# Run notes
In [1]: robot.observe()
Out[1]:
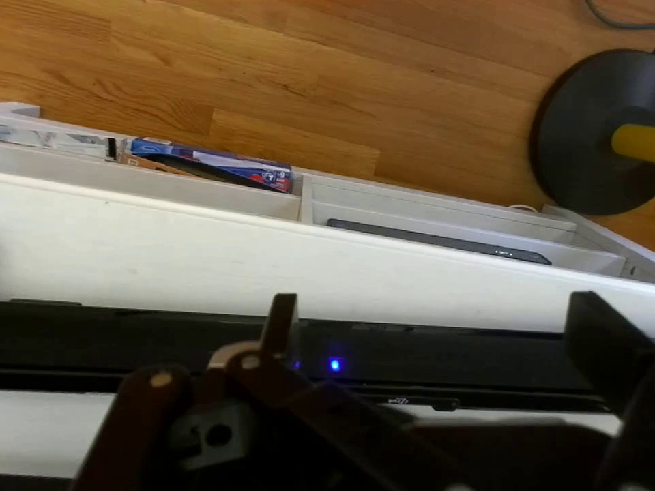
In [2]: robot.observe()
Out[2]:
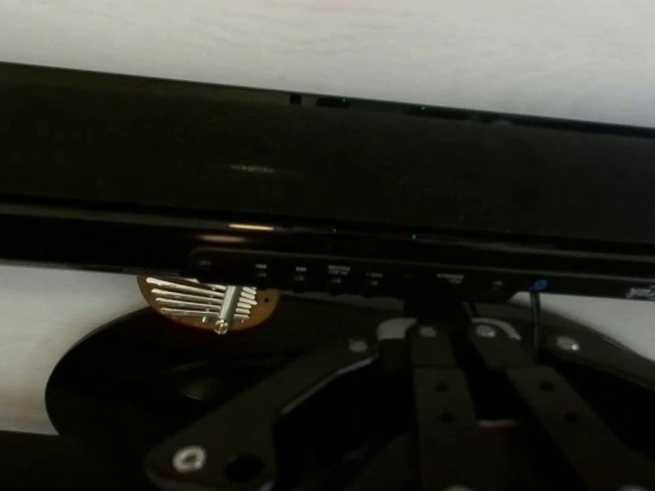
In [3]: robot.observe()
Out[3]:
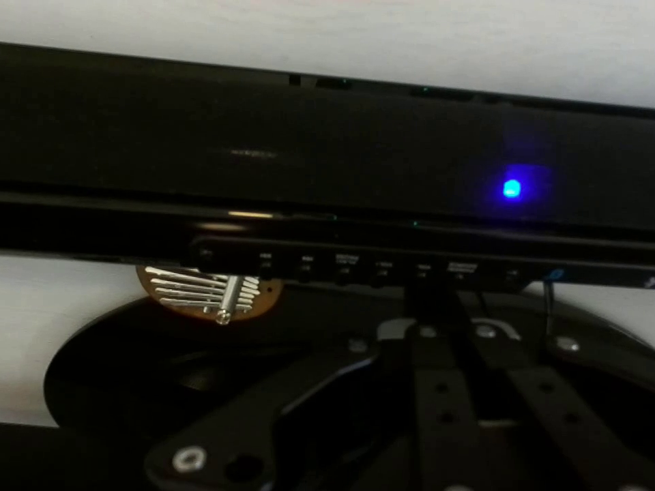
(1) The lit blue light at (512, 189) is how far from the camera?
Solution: The depth is 16.6 centimeters.
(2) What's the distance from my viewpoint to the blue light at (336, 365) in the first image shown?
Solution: I'd say 43.8 centimeters.
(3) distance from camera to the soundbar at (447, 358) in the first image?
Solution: Maybe 45.2 centimeters.
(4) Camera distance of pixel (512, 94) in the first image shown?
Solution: 104.7 centimeters, roughly.
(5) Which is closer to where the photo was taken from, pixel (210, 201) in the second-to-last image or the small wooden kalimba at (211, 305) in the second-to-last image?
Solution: That would be pixel (210, 201) in the second-to-last image.
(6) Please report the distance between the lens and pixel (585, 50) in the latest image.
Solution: Roughly 20.9 centimeters.
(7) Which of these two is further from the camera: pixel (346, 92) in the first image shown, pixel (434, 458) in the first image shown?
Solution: Pixel (346, 92) in the first image shown.
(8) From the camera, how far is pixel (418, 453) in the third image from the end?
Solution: It's about 7.7 centimeters away.
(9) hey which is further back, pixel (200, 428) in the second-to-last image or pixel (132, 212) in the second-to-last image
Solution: The more distant is pixel (132, 212) in the second-to-last image.
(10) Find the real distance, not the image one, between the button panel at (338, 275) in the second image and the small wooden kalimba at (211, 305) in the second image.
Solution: Looks like 9.4 centimeters.
